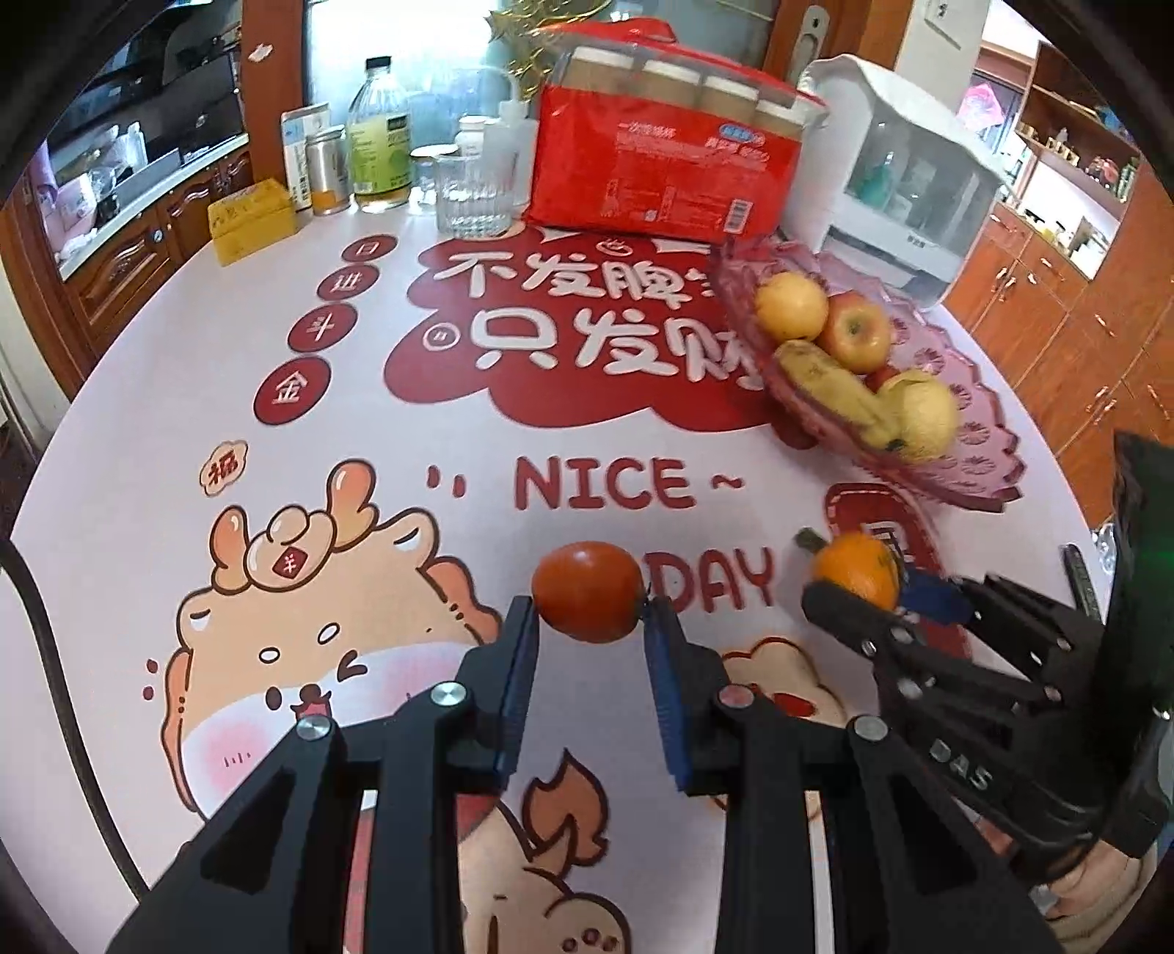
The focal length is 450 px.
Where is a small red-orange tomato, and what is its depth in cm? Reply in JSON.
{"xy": [588, 588], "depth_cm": 10.7}
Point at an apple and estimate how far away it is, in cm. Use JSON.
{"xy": [858, 332], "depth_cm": 27.4}
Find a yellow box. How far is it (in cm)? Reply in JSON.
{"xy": [254, 216], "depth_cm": 32.0}
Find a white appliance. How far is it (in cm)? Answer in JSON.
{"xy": [894, 187], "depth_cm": 33.8}
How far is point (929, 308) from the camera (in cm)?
46.2
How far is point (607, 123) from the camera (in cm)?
29.9
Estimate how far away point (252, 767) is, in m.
0.125
